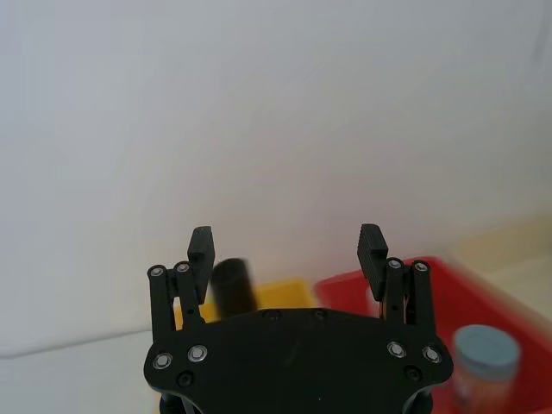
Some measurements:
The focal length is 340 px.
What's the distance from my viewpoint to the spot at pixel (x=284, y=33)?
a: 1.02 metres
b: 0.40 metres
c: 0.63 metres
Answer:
b: 0.40 metres
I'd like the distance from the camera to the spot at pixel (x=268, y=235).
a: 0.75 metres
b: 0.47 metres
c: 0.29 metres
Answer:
b: 0.47 metres
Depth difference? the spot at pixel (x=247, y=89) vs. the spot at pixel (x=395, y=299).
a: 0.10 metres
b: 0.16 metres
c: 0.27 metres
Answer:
c: 0.27 metres
